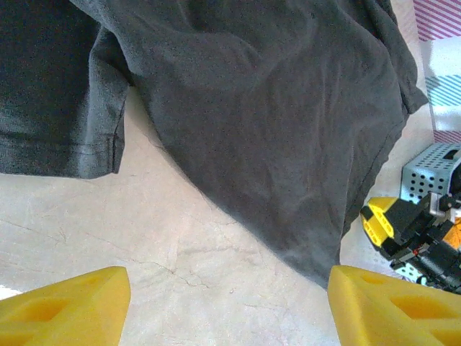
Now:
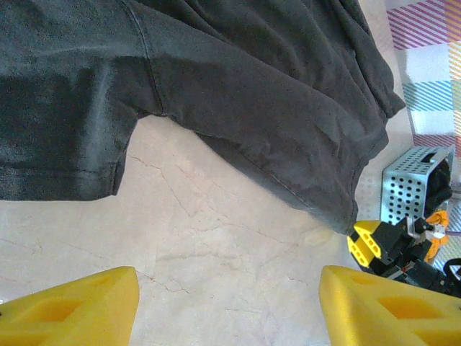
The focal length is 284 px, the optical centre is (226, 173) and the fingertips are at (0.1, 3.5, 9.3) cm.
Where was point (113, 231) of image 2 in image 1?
[135, 222]
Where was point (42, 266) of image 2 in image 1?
[66, 257]
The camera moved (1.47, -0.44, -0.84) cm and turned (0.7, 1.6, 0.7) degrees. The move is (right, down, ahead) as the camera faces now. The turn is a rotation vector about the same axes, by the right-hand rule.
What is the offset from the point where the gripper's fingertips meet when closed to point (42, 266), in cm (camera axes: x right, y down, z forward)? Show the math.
Match in image 1: (66, 257)
Lens distortion: small
Corrected for the turn = (66, 257) rotated by (-0.7, -1.6, -0.7) degrees = (56, 264)
Disparity in x = 56 - 42 = 14 px
Pixels from centre = 56 - 226 = -170 px
Depth = (focal length * move right - pixels from centre * move ahead) / disparity = (284 * 1.47 - (-170) * (-0.84)) / 14 = (417.48 - 142.8) / 14 = 274.68 / 14 = 19.6 cm
Right of the camera ~ -12.9 cm
Down from the camera ~ 6.5 cm
Offset = (right, down, depth) - fingertips = (-12.9, 6.5, 19.6) - (0.1, 3.5, 9.3) = (-13.0, 3.0, 10.3) cm
Between the fingers? no
